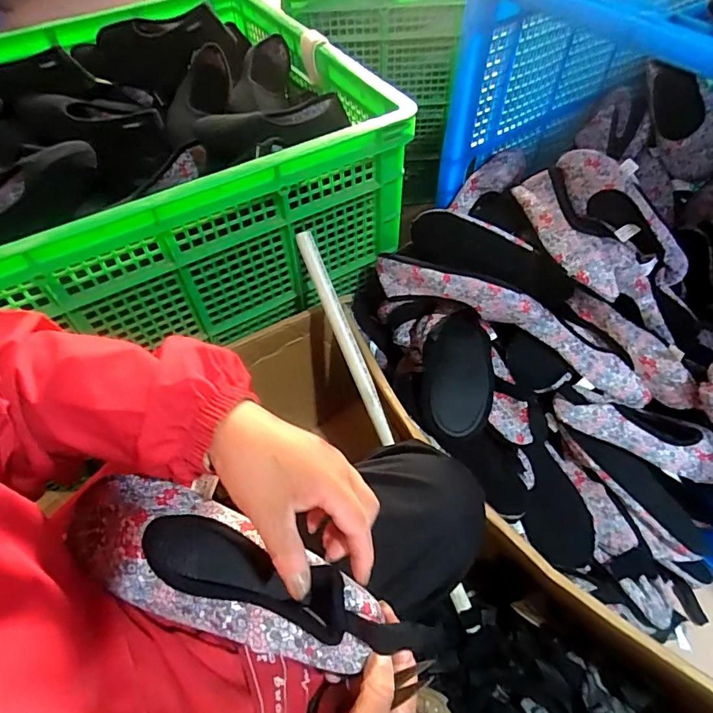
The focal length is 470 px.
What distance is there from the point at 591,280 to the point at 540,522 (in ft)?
1.133

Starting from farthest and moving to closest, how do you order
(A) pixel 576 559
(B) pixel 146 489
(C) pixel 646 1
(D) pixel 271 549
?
(C) pixel 646 1
(A) pixel 576 559
(B) pixel 146 489
(D) pixel 271 549

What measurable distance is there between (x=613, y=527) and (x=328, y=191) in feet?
2.007

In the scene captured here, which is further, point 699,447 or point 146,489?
point 699,447

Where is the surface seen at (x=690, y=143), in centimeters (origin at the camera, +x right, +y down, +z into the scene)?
(63.0, -40.1, 88.9)

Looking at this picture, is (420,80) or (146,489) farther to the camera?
(420,80)

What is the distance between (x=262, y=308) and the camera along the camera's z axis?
2.458 ft

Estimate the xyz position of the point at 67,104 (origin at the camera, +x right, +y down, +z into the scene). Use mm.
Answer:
(-450, -393, 736)

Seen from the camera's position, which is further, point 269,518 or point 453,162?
point 453,162

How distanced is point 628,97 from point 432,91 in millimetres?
429

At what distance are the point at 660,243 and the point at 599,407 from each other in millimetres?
267

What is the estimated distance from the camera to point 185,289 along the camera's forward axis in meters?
0.647

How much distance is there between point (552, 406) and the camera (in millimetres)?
734

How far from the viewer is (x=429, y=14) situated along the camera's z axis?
1042 mm

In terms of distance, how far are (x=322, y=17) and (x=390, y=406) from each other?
2.840 ft

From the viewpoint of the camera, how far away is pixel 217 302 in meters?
0.692

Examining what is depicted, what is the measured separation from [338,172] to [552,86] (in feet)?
1.475

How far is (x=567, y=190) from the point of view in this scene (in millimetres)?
772

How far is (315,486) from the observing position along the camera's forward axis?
30.5cm

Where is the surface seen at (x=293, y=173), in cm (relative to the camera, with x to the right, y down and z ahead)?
(-8.1, -23.6, 60.9)

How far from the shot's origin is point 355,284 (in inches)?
33.15

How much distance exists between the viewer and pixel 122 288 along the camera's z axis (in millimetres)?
596

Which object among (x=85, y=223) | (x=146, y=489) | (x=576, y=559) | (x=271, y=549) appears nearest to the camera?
(x=271, y=549)
